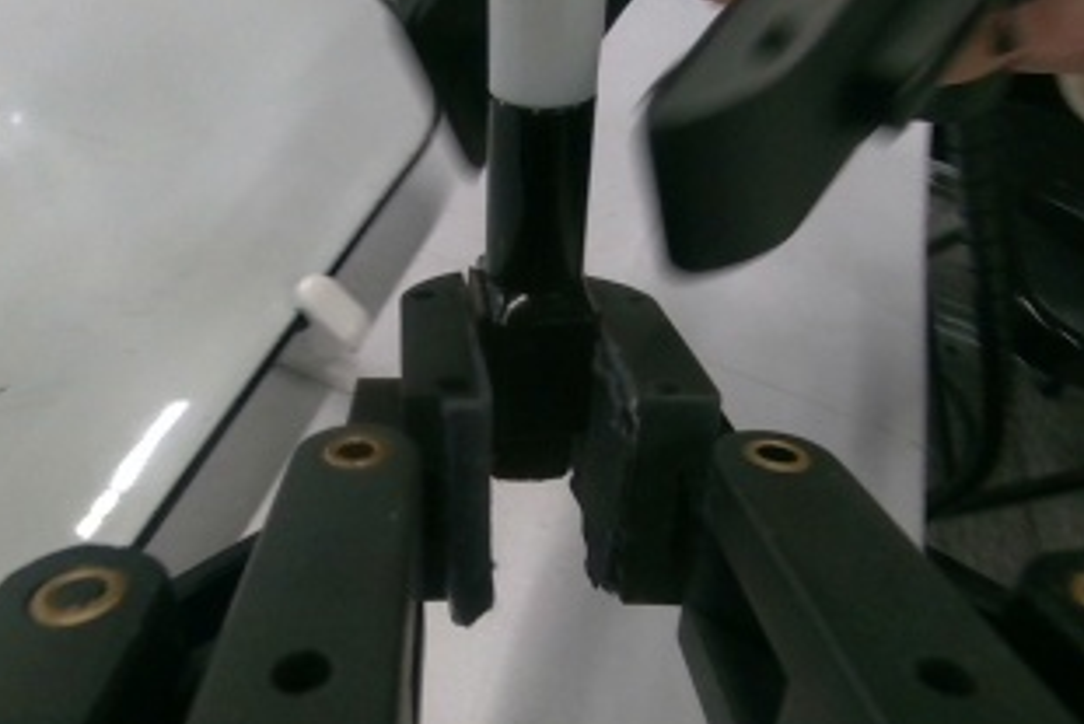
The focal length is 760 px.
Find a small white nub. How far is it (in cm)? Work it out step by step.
Location: (326, 299)
Opposite edges: (304, 279), (363, 339)
Size in the image = √((363 - 304)² + (339 - 279)²) = 84 px
True size ≈ 2.3 cm
Depth = focal length · true size / size in the image = 760 · 2.3 / 84 = 20.8 cm
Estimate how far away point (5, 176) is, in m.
0.159
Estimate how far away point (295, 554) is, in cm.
6.6
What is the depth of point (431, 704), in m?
0.184
